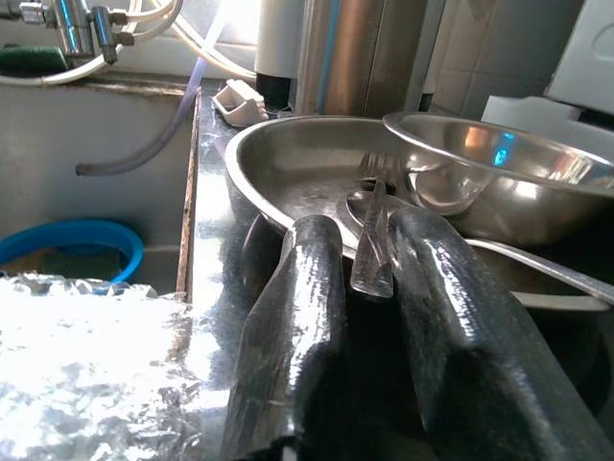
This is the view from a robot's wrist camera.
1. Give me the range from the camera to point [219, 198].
0.189 metres
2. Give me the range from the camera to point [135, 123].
0.449 metres
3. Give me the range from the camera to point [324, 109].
0.295 metres
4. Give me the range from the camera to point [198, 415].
0.083 metres
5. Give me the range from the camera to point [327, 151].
0.248 metres
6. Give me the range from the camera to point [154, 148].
0.459 metres
